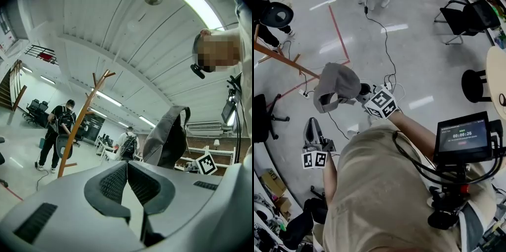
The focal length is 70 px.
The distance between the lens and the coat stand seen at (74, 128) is 0.42 metres.
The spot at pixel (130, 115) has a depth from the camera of 4.14 metres.
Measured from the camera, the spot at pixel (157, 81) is 1.66 metres away.
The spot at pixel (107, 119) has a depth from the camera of 4.94 metres.
